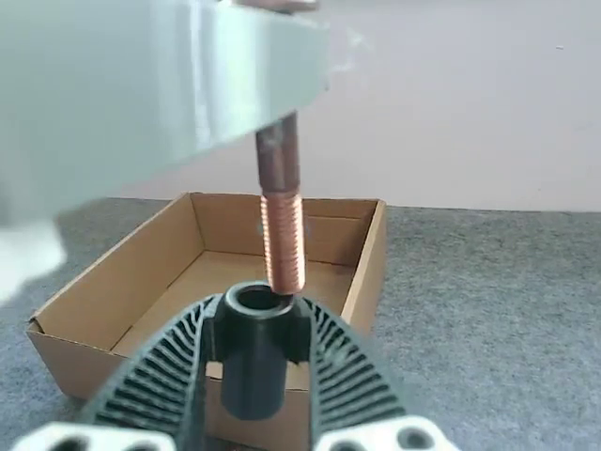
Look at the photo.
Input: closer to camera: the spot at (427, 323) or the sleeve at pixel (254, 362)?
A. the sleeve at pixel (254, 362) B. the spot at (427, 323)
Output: A
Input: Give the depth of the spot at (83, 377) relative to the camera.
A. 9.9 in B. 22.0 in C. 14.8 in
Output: A
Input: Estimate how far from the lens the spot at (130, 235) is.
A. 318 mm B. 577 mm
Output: A
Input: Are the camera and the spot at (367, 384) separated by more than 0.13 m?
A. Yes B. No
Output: B
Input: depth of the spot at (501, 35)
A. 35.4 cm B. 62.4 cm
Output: A
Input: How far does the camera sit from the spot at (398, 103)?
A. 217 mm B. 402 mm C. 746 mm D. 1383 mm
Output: B
